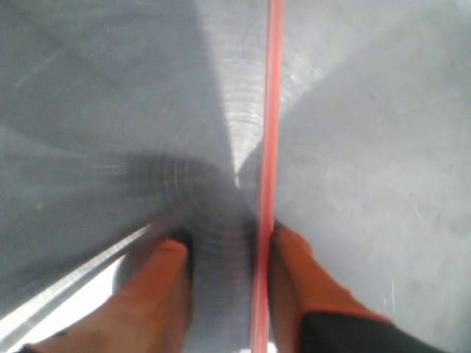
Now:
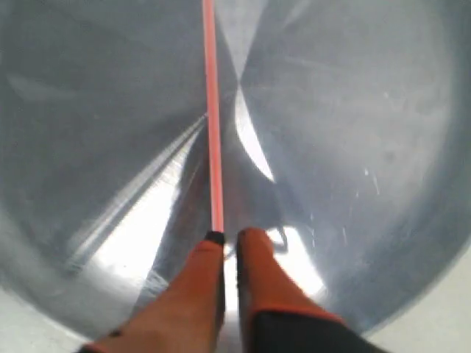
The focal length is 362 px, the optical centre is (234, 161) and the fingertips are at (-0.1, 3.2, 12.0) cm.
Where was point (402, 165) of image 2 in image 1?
[429, 300]
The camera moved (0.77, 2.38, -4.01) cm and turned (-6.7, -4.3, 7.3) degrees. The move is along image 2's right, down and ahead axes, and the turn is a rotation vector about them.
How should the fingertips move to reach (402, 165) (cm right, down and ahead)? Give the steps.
Same point in image 1: (429, 300)
Lens distortion: small
Without the rotation = (429, 300) rotated by (6.7, 4.3, -7.3) degrees = (472, 231)
Shift in x = 472 - 402 = 70 px
Pixels from centre = 472 - 234 = 238 px
Depth = (focal length · move right - pixels from centre · move ahead) / shift = (362 · 0.77 - 238 · (-4.01)) / 70 = (278.74 - (-954.38)) / 70 = 1233.12 / 70 = 17.6 cm
Right of the camera = (x - centre x) · depth / focal length = (402 - 234) · 17.6 / 362 = 8.2 cm
Down from the camera = (y - centre y) · depth / focal length = (165 - 161) · 17.6 / 362 = 0.2 cm
Offset = (right, down, depth) - fingertips = (8.2, 0.2, 17.6) - (-0.1, 3.2, 12.0) = (8.3, -3.0, 5.6) cm
Between the fingers? no
